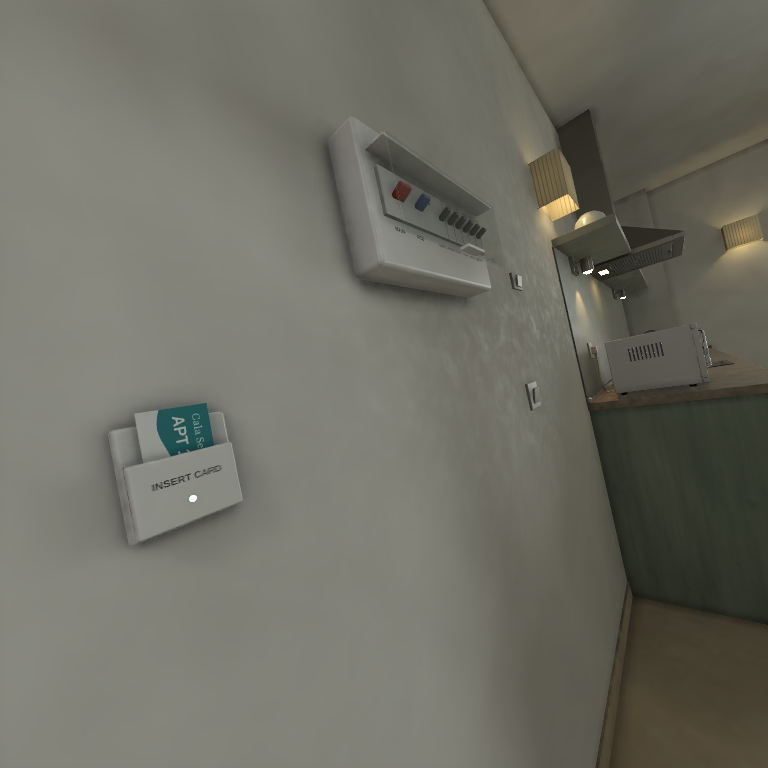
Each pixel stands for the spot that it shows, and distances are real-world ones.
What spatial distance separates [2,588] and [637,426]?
70.64 inches

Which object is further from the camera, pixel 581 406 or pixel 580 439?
pixel 581 406

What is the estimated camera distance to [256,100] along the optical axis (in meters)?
0.42

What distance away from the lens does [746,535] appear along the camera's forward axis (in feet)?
4.05

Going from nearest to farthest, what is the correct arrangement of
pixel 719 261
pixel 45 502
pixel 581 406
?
pixel 45 502 → pixel 581 406 → pixel 719 261

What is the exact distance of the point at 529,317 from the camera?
1099 mm

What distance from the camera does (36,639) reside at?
21.3 centimetres

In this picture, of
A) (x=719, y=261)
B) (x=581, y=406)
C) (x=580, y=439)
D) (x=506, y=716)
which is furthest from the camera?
(x=719, y=261)

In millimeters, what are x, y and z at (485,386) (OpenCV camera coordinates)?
(236, 6, 764)

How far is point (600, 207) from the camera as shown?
83.36 inches

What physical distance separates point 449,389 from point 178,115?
0.54 metres

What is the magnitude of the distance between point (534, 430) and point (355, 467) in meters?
0.70

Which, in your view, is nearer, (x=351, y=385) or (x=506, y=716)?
(x=351, y=385)

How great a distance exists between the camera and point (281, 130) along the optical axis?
440mm

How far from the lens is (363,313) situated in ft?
1.63

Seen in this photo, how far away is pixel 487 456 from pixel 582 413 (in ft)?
3.12

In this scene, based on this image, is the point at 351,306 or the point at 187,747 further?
the point at 351,306

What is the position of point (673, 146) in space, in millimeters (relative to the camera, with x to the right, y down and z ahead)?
(2409, -1976, 2730)

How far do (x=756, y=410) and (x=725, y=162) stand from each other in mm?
3465

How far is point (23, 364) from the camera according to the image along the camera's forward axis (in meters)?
0.23

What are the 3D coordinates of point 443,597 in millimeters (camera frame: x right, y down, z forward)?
(95, 340, 523)

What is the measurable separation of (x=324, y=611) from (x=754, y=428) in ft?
5.36

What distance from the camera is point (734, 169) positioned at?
10.057 feet
